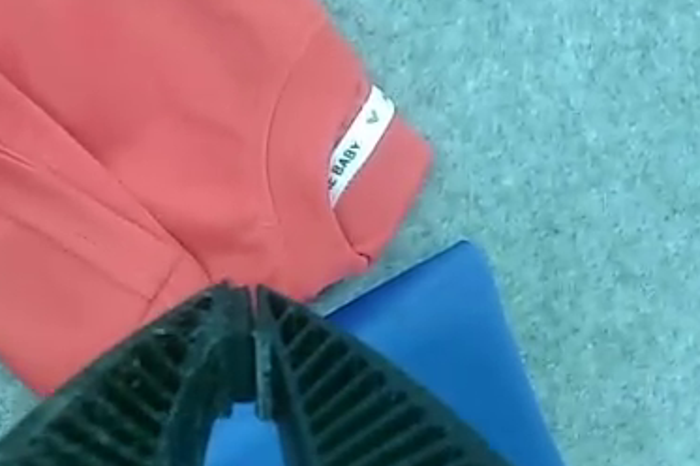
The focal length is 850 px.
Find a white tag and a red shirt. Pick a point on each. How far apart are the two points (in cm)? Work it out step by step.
White tag: pixel (374, 119), depth ≈ 26.9 cm
Red shirt: pixel (6, 10), depth ≈ 25.2 cm
Offset in the image plane ≈ 11.4 cm
Depth offset = 26.9 - 25.2 = 1.7 cm
Distance = √(offset in the image plane² + depth offset²) = √(11.4² + 1.7²) = 11.5 cm
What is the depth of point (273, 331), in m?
0.124
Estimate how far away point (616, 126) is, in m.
0.335
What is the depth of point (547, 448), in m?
0.315
